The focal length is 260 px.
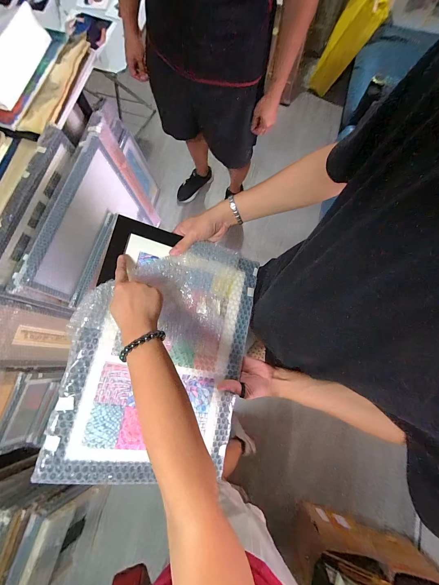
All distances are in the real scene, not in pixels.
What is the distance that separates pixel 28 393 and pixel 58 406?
0.884 m

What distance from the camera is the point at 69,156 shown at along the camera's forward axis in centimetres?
84.8

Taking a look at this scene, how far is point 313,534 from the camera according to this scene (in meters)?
1.127

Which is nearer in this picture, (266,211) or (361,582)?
(266,211)

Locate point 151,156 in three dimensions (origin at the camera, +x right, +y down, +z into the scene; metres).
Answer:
(-0.491, -0.975, 1.853)

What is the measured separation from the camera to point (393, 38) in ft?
4.715

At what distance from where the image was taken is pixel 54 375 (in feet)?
3.709

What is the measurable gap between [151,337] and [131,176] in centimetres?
106.4

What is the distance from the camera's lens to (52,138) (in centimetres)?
79.0

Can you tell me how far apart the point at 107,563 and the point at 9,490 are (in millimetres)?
650

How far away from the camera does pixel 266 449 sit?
137.5cm

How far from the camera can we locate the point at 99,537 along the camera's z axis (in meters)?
1.215

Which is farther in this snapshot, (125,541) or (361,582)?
(125,541)

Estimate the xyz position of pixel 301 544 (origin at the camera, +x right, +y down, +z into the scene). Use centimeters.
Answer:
(34.8, 106.7, 109.2)

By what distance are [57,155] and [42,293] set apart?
0.440 meters

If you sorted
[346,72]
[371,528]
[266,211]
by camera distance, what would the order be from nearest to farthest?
[266,211] → [371,528] → [346,72]

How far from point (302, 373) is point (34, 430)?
1.208 m

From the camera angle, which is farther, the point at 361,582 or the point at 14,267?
the point at 361,582

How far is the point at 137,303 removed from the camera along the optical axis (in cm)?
37.7

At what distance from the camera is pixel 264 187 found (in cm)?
46.7

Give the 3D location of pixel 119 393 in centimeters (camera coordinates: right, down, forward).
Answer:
(-16.8, 16.9, 43.2)

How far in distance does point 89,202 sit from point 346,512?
1.813 meters

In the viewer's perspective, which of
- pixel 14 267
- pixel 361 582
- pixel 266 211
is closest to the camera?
pixel 266 211
